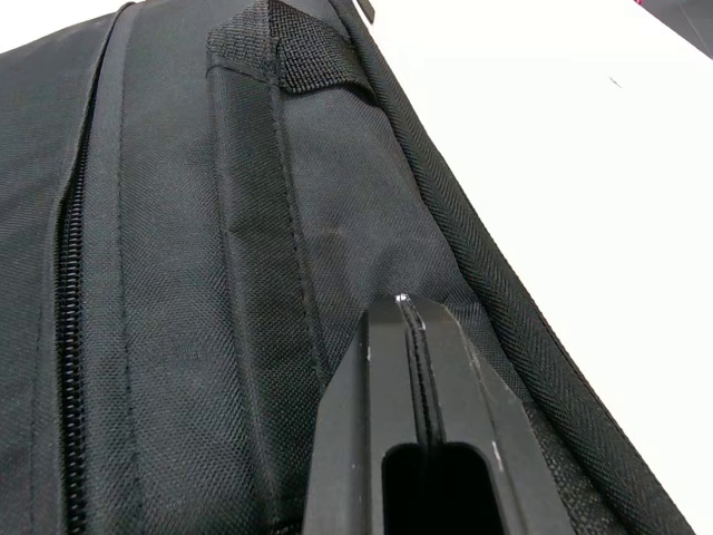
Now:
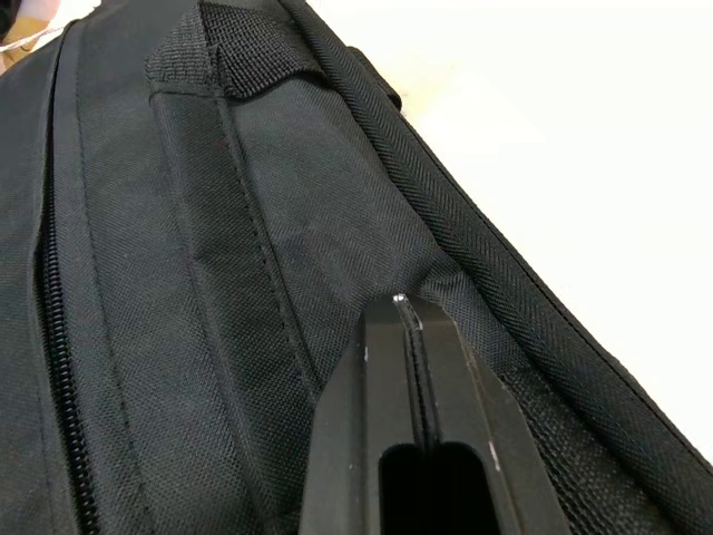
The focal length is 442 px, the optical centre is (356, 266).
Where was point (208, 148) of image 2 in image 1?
[260, 131]
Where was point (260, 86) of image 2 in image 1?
[310, 86]
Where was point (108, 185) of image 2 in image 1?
[150, 149]
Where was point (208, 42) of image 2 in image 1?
[270, 33]
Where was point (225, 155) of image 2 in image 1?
[275, 140]
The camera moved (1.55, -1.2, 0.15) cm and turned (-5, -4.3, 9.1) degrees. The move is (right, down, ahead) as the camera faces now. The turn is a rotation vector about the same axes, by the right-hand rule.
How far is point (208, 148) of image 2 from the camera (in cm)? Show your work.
Same point in image 1: (260, 131)
Lens distortion: small
With the camera's turn undone = (260, 131) rotated by (5, 4.3, -9.1) degrees = (268, 105)
Parallax in x = 268 - 208 = 60 px
Pixels from centre = 268 - 356 = -88 px
Depth = (focal length · move right - pixels from centre · move ahead) / parallax = (442 · 1.55 - (-88) · 0.15) / 60 = (685.1 - (-13.2)) / 60 = 698.3 / 60 = 11.6 cm
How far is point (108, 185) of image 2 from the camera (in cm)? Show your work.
Same point in image 1: (150, 149)
Lens distortion: small
With the camera's turn undone = (150, 149) rotated by (5, 4.3, -9.1) degrees = (166, 143)
Parallax in x = 166 - 108 = 58 px
Pixels from centre = 166 - 356 = -190 px
Depth = (focal length · move right - pixels from centre · move ahead) / parallax = (442 · 1.55 - (-190) · 0.15) / 58 = (685.1 - (-28.5)) / 58 = 713.6 / 58 = 12.3 cm
